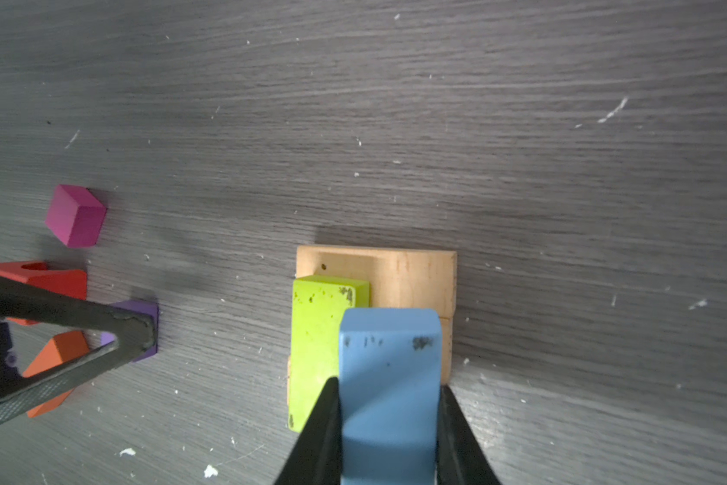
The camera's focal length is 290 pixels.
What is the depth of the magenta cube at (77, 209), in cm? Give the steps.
Physical span ≈ 3.9 cm
Opposite edges: (66, 245), (85, 187)
Span in the image = √((85 − 66)² + (245 − 187)²) = 61 px
Distance = focal length × physical span ÷ span in the image = 290 × 3.9 ÷ 61 = 18.5 cm
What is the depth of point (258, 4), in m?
0.163
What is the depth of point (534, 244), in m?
0.120
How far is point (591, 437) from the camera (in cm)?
11.4
